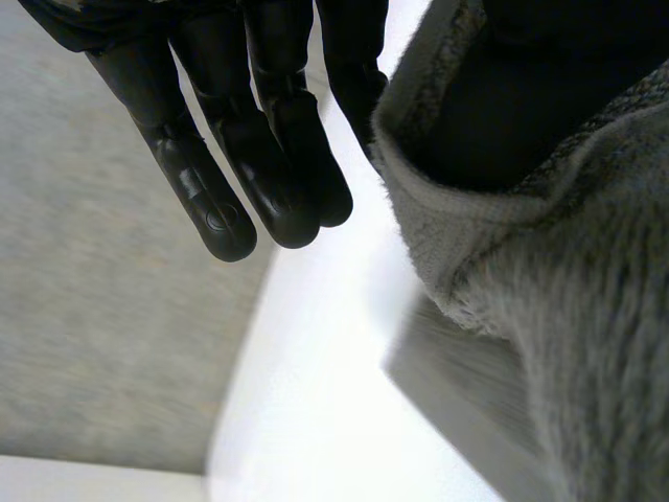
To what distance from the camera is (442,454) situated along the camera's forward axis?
0.18m

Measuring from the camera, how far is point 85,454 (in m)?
0.50

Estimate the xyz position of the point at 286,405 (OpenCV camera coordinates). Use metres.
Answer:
(-0.041, 0.128, 0.347)

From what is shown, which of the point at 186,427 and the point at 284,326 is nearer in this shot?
the point at 284,326

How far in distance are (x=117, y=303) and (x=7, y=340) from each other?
11.8 centimetres

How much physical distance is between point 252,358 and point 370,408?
29.6cm

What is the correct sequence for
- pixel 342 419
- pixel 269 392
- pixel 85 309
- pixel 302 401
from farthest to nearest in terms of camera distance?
pixel 85 309 > pixel 269 392 > pixel 302 401 > pixel 342 419

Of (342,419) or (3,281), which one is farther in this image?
(3,281)

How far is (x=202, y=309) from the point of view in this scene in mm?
537

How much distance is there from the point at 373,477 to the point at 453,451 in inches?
2.42

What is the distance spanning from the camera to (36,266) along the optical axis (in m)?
0.47

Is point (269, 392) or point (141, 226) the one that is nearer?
point (269, 392)

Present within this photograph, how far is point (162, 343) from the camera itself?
0.52m

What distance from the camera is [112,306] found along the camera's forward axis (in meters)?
0.50

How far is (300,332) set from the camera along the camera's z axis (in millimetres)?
372

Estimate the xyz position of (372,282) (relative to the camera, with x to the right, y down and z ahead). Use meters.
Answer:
(0.025, 0.019, 0.276)

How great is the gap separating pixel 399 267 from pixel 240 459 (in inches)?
11.55

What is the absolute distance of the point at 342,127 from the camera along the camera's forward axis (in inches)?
18.38

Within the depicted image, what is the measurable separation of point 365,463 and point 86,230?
1.401 feet

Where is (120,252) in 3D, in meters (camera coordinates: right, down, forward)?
(-0.261, -0.002, 0.496)

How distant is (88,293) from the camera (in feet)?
1.60

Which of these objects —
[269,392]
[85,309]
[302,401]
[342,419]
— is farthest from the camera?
[85,309]

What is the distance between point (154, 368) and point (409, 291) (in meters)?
0.42
